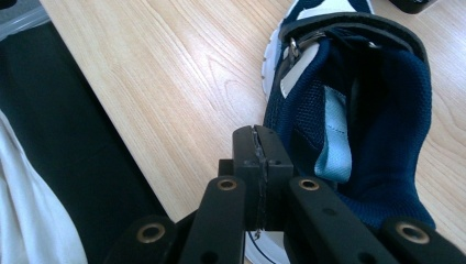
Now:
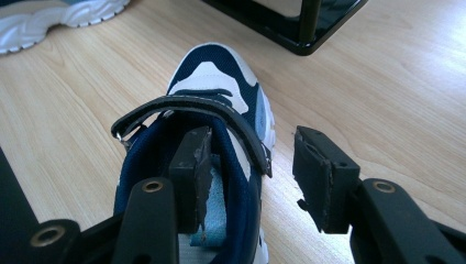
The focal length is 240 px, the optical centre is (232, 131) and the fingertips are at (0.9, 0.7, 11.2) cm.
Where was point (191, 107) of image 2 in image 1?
[385, 30]
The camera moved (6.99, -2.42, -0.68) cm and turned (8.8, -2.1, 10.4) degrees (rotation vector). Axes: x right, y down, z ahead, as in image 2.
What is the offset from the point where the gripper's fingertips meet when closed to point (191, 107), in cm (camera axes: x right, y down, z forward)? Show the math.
Match in image 1: (385, 30)
Lens distortion: small
Corrected for the turn = (385, 30) rotated by (-8.8, 2.1, -10.4) degrees = (371, 44)
Shift in x = 371 - 191 = 180 px
Pixels from centre = 371 - 232 = 139 px
Depth = (focal length · move right - pixels from centre · move ahead) / shift = (240 · 6.99 - 139 · (-0.68)) / 180 = (1677.6 - (-94.52)) / 180 = 1772.12 / 180 = 9.8 cm
Right of the camera = (x - centre x) · depth / focal length = (191 - 232) · 9.8 / 240 = -1.7 cm
Down from the camera = (y - centre y) · depth / focal length = (107 - 131) · 9.8 / 240 = -1.0 cm
From the fingertips = (right, down, depth) - fingertips = (-1.7, -1.0, 9.8) - (0.9, 0.7, 11.2) = (-2.6, -1.7, -1.4) cm
Is that point where the fingertips would close? no
